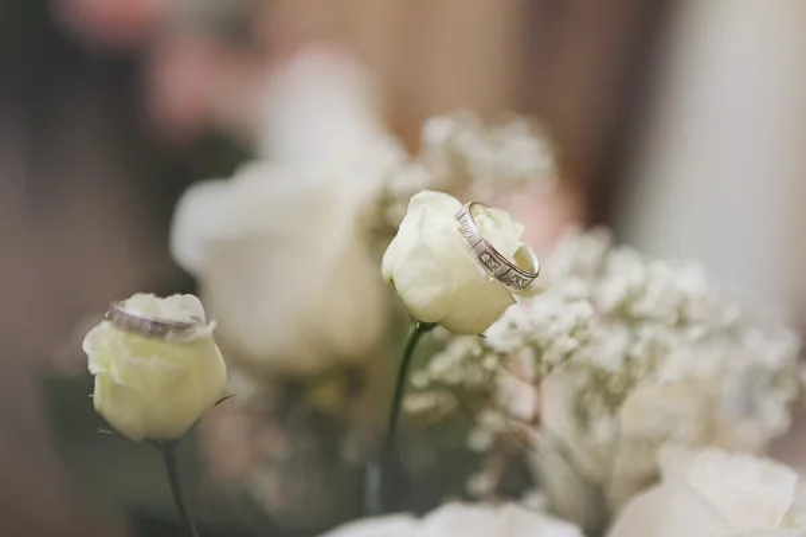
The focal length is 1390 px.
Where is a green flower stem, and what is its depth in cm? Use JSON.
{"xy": [392, 424], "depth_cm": 35.1}
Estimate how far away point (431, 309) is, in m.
0.295
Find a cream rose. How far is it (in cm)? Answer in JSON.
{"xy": [286, 262], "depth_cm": 39.3}
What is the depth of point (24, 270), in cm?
49.7
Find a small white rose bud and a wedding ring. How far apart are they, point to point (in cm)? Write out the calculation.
Small white rose bud: pixel (450, 265), depth ≈ 29.1 cm
Wedding ring: pixel (149, 324), depth ≈ 28.0 cm
Gap across the image ≈ 6.2 cm
Depth gap = 29.1 − 28.0 = 1.1 cm
Total distance = √(gap across the image² + depth gap²) = √(6.2² + 1.1²) = 6.3 cm
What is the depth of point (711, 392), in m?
0.377
